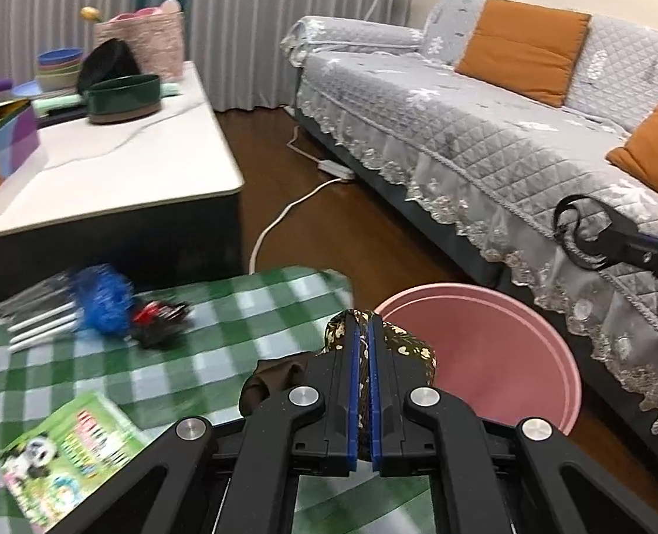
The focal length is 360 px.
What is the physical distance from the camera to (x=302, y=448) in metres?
0.07

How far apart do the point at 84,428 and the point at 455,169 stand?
79.3 cm

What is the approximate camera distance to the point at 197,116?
0.50 m

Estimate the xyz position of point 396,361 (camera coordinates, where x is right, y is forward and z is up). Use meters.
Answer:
(0.018, 0.096, -0.026)

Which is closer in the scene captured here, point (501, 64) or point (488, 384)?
point (488, 384)

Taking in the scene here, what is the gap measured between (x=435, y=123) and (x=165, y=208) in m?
0.69

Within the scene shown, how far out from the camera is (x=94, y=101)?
44.3 cm

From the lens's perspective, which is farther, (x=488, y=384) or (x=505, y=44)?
(x=505, y=44)

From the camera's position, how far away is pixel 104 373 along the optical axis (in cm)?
25.5

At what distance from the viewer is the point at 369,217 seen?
1095mm

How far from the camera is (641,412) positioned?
0.42 m

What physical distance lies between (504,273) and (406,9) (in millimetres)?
2051

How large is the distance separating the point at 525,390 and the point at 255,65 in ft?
6.92

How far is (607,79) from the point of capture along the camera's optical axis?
82.0 cm

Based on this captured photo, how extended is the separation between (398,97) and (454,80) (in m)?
0.37

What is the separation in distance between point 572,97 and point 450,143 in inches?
27.07

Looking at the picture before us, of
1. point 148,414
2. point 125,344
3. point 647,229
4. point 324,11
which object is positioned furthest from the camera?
point 324,11

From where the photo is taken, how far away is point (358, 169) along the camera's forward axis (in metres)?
1.20

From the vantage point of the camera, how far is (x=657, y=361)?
0.38 metres

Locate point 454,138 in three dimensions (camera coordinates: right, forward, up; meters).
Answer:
(0.276, 0.731, 0.284)

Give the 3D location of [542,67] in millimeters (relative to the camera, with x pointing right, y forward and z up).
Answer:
(737, 955, 690)

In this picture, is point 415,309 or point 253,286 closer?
point 253,286

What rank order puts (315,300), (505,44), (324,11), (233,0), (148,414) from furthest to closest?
(324,11), (233,0), (505,44), (315,300), (148,414)
